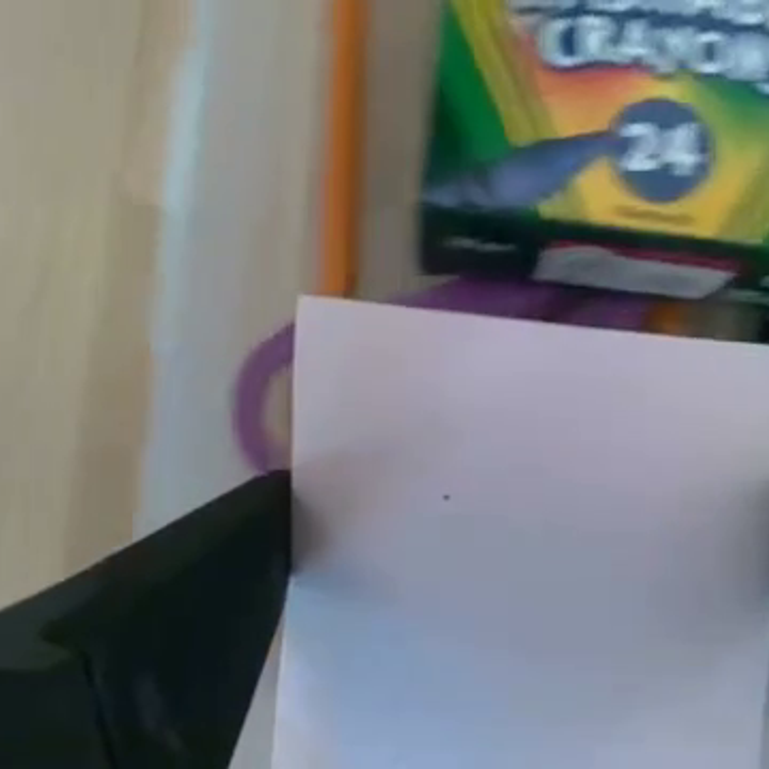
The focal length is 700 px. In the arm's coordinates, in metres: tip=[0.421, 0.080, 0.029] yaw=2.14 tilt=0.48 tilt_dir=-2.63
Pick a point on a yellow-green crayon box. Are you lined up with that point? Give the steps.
Yellow-green crayon box: at (652, 150)
Where the gripper would land: (537, 501)
Offset right in the picture ≈ 0.016 m
Offset up in the picture ≈ 0.051 m
Picture right, in the arm's axes = (cos(yaw), sin(yaw)) = (cos(2.14), sin(2.14)) = (-0.539, 0.842)
Picture up, in the arm's axes = (-sin(yaw), cos(yaw)) = (-0.842, -0.539)
Move = offset right × picture right + offset up × picture up = 0.016 × (-0.539, 0.842) + 0.051 × (-0.842, -0.539) = (-0.052, -0.014) m
New position = tip + move = (0.421, 0.080) + (-0.052, -0.014) = (0.369, 0.066) m
Length of the move = √((-0.052)² + (-0.014)²) = 0.054 m
Lined up (within 0.02 m)? 0.054 ≥ 0.02, so no
